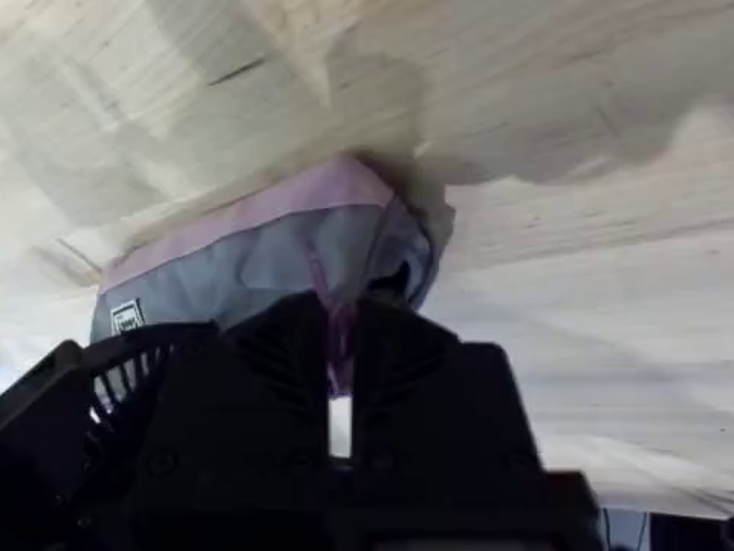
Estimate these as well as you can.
The difference in camera distance, the spot at pixel (64, 496) minus the spot at pixel (684, 23), is 45 mm.
Along the camera's viewing axis, the bag @ (268, 262) is 235 mm out.
In the comparison between the spot at pixel (621, 97) and the spot at pixel (295, 104), the closer to the camera is the spot at pixel (621, 97).
Seen from the camera, of the spot at pixel (555, 332) and the spot at pixel (649, 65) the further one is the spot at pixel (555, 332).
The camera sees the spot at pixel (568, 302) at a depth of 278 mm.
